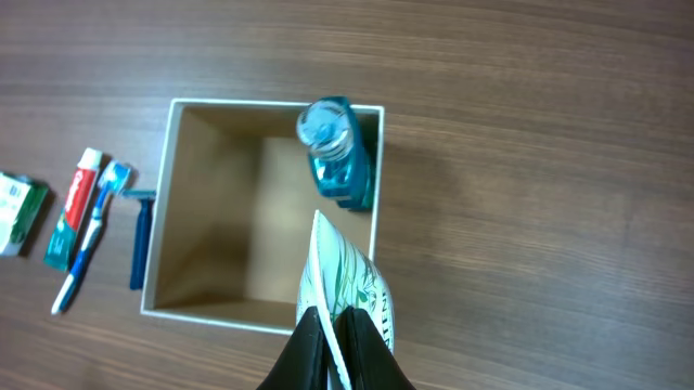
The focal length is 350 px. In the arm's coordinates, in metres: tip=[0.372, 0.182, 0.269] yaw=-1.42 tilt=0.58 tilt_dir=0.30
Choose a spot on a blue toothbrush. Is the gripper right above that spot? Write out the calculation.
Blue toothbrush: at (114, 178)
Where the gripper would land: (369, 264)
Gap right in the picture ≈ -0.294 m
Gap up in the picture ≈ 0.093 m
Picture right, in the arm's axes = (cos(yaw), sin(yaw)) = (cos(-1.42), sin(-1.42)) = (0.150, -0.989)
Picture up, in the arm's axes = (-sin(yaw), cos(yaw)) = (0.989, 0.150)
Move = gap right * picture right + gap up * picture up = -0.294 * (0.150, -0.989) + 0.093 * (0.989, 0.150) = (0.048, 0.305) m
New position = tip + move = (0.372, 0.182) + (0.048, 0.305) = (0.420, 0.487) m
Distance to move = sqrt(0.048^2 + 0.305^2) = 0.309 m
Lined up (within 0.02 m)? 0.309 >= 0.02, so no
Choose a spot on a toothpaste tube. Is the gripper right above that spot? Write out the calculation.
Toothpaste tube: at (63, 238)
Where the gripper would land: (369, 264)
Gap right in the picture ≈ -0.351 m
Gap up in the picture ≈ 0.023 m
Picture right, in the arm's axes = (cos(yaw), sin(yaw)) = (cos(-1.42), sin(-1.42)) = (0.150, -0.989)
Picture up, in the arm's axes = (-sin(yaw), cos(yaw)) = (0.989, 0.150)
Move = gap right * picture right + gap up * picture up = -0.351 * (0.150, -0.989) + 0.023 * (0.989, 0.150) = (-0.030, 0.351) m
New position = tip + move = (0.372, 0.182) + (-0.030, 0.351) = (0.342, 0.533) m
Distance to move = sqrt((-0.030)^2 + 0.351^2) = 0.352 m
Lined up (within 0.02 m)? 0.352 >= 0.02, so no
